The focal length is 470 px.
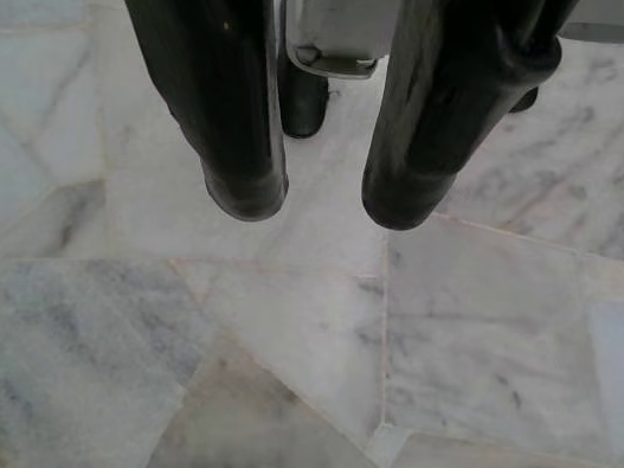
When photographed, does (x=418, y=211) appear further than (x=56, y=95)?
No

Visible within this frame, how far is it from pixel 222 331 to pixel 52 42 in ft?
1.423

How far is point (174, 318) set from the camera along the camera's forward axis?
0.647 metres

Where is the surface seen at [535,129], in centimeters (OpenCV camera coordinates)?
(32.5, -15.1, 67.5)

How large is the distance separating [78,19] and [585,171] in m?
0.732

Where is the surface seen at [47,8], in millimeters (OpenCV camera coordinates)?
(-332, -283, 595)

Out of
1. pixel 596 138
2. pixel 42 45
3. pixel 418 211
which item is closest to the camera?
pixel 418 211

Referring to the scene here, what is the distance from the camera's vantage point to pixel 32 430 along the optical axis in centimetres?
64.4

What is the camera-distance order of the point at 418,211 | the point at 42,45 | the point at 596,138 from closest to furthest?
the point at 418,211
the point at 42,45
the point at 596,138

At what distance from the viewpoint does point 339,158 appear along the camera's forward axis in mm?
647

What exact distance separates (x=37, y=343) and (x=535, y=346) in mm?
714

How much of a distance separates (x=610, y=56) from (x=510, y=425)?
574 mm

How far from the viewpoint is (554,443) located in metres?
0.727

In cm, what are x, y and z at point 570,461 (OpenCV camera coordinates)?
(41.0, 36.2, 73.4)

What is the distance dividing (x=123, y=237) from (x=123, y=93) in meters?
0.189

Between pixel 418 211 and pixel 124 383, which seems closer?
pixel 418 211

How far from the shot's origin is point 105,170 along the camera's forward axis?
62.3cm

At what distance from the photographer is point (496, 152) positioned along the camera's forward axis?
0.671m

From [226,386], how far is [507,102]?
25.90 inches

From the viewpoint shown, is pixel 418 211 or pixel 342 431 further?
pixel 342 431

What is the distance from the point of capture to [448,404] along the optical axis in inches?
27.52

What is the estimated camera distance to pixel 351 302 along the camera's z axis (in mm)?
668

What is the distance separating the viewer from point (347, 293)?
26.23 inches
